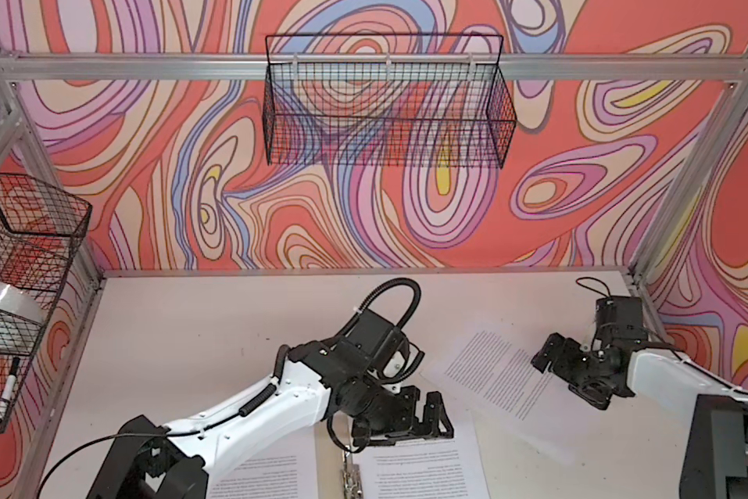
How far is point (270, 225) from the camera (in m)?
1.190
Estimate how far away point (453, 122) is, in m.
1.044
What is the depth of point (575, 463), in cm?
95.6
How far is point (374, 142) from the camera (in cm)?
105.9
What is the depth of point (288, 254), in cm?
124.2
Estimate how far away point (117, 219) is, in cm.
116.3
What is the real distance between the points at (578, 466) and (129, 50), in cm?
99.7
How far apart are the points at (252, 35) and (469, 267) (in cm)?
64.4
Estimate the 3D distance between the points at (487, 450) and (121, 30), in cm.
89.4
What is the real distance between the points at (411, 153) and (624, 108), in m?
0.380
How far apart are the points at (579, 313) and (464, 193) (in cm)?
34.7
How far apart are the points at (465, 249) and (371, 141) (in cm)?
33.1
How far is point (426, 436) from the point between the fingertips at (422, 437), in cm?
10.0
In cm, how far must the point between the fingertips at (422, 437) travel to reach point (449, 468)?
13.6
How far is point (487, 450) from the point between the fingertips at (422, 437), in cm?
18.0
